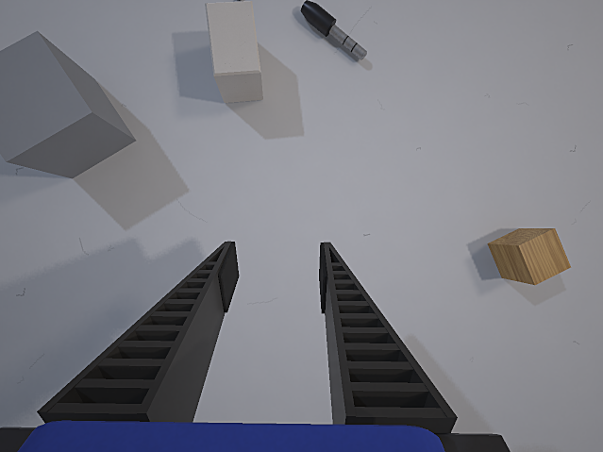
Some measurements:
Q1. So which is further, the block seen at (234,50) or the plug seen at (328,27)?
(A) the block
(B) the plug
A1. B

Q2. what is distance between the plug seen at (328,27) and the cube seen at (529,255)
(A) 198 mm
(B) 304 mm
A2. A

Q3. Next, the distance between the block seen at (234,50) and the surface at (414,125).
(A) 131 mm
(B) 187 mm
A3. A

Q4. Does the cube seen at (529,255) sit beyond the 100 mm mark from the camera?
(A) Yes
(B) No
A4. A

Q5. Which one is deeper in the image, the surface at (33,34) or the surface at (212,407)?
(A) the surface at (33,34)
(B) the surface at (212,407)
A5. B

